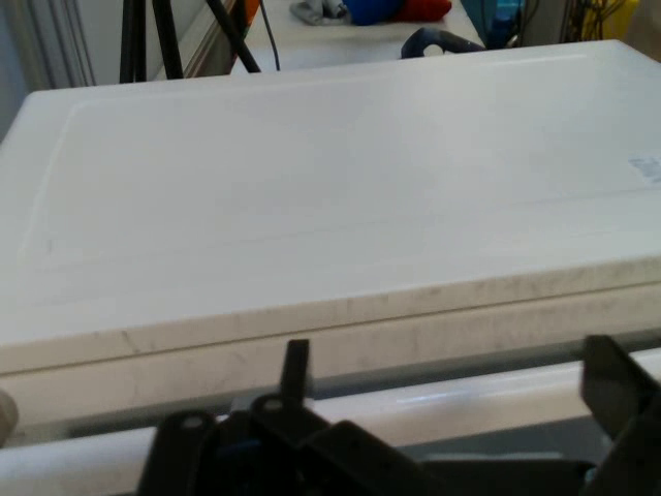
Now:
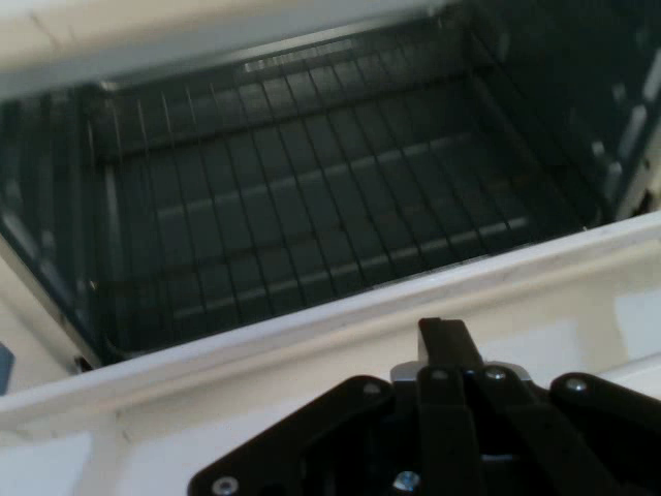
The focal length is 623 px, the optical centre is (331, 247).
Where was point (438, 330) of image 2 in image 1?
on the gripper
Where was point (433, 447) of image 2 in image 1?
on the gripper
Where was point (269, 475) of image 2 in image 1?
on the gripper
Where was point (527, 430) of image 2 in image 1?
on the gripper
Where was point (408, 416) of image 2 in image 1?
on the gripper
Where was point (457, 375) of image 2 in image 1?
on the gripper
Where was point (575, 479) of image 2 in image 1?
on the gripper
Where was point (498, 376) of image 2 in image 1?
on the gripper
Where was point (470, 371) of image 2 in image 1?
on the gripper
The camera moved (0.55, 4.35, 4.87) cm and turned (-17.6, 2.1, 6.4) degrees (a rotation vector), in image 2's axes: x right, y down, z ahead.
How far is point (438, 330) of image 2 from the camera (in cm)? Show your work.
In image 1: it moves with the camera, so can't triangulate
Estimated depth: about 16.6 cm
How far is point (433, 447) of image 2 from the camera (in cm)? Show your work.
In image 1: it moves with the camera, so can't triangulate
Estimated depth: about 10.3 cm
